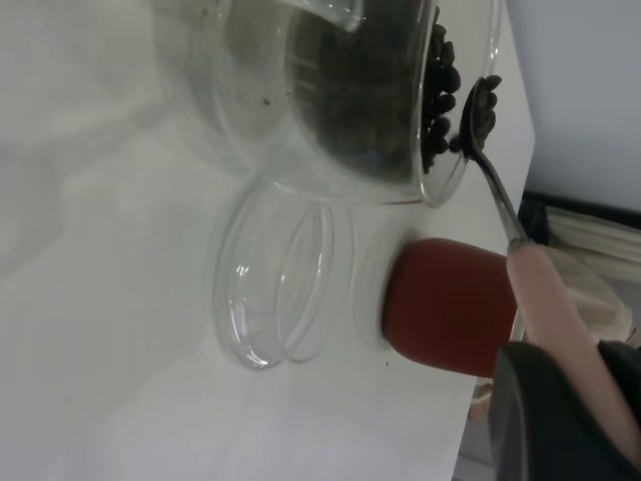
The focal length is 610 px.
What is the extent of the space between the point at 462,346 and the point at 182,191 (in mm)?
244

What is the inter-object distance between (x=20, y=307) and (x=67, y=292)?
0.59 inches

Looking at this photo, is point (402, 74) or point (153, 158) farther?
point (153, 158)

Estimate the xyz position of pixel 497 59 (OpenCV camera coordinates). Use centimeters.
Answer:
(15.6, -17.3, 56.9)

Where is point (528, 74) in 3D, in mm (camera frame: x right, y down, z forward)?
(224, -193, 689)

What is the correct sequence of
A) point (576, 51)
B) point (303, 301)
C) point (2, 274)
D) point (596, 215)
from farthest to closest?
point (596, 215) → point (576, 51) → point (303, 301) → point (2, 274)

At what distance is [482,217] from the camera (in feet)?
2.174

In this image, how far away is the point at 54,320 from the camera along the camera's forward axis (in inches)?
6.92

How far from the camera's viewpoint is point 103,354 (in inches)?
7.72

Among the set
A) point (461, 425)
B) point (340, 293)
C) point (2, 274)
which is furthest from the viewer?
point (461, 425)

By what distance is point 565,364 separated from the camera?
0.374 feet

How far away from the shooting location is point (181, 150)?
0.207 metres

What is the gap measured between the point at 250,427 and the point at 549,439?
0.745ft

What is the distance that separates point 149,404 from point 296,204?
0.364 feet

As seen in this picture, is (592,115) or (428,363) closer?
(428,363)

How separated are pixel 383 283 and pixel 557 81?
0.403 meters

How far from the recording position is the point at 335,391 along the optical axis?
15.17 inches

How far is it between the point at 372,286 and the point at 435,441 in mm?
387

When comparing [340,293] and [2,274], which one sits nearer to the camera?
[2,274]

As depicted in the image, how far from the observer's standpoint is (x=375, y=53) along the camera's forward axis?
164 millimetres

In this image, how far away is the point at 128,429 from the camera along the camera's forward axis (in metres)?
0.216

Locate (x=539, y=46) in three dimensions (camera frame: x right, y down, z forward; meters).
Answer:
(0.213, -0.203, 0.624)

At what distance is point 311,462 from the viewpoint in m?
0.378
